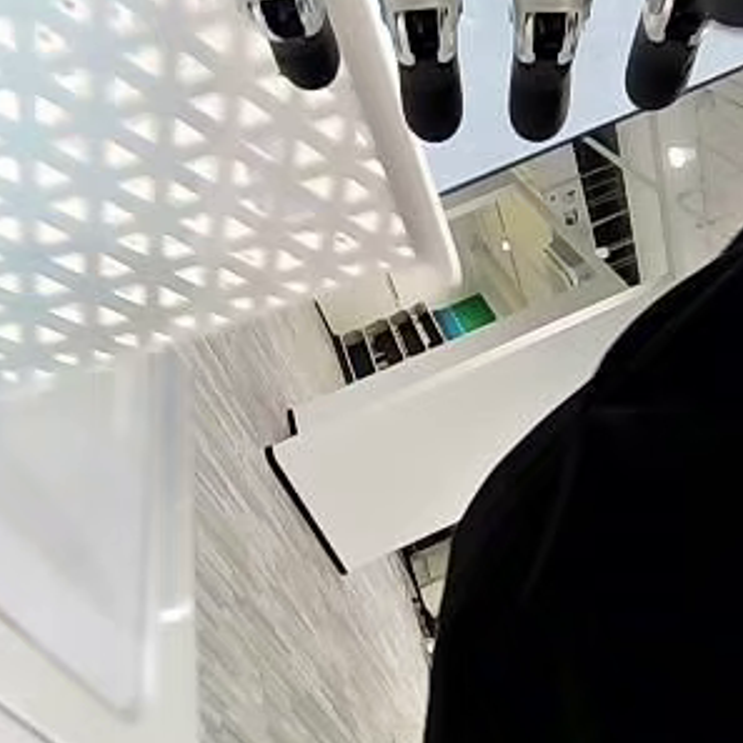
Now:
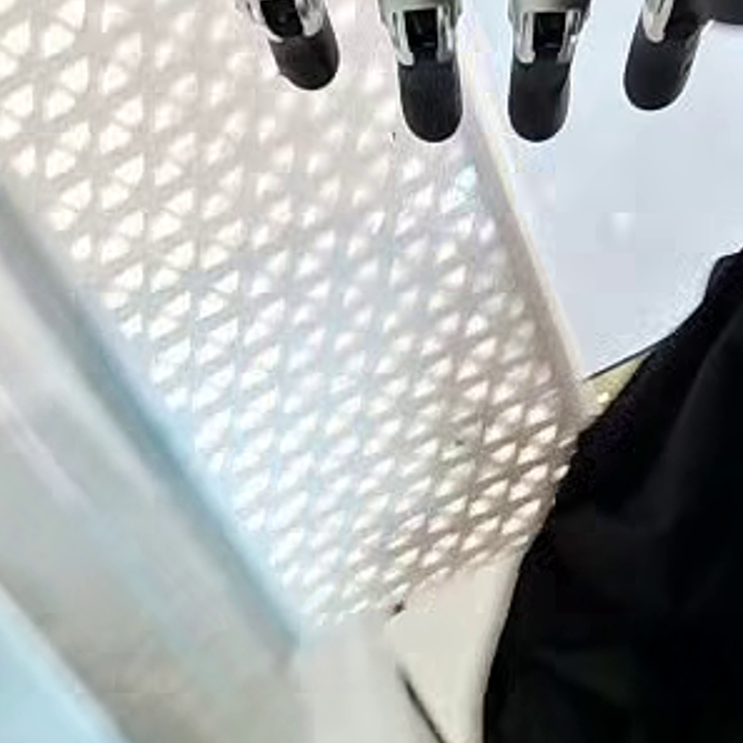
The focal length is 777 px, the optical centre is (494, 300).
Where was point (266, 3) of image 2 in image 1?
on the gripper
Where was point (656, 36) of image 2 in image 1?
on the gripper
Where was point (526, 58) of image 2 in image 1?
on the gripper
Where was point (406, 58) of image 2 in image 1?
on the gripper
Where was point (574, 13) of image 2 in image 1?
on the gripper
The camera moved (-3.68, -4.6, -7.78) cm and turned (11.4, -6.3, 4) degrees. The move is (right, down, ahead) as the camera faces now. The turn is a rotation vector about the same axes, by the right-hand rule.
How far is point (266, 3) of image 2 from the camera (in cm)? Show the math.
Same point in image 1: it moves with the camera, so can't triangulate
Depth ≈ 13.2 cm
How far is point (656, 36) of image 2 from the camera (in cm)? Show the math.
Same point in image 1: it moves with the camera, so can't triangulate
Depth ≈ 14.6 cm
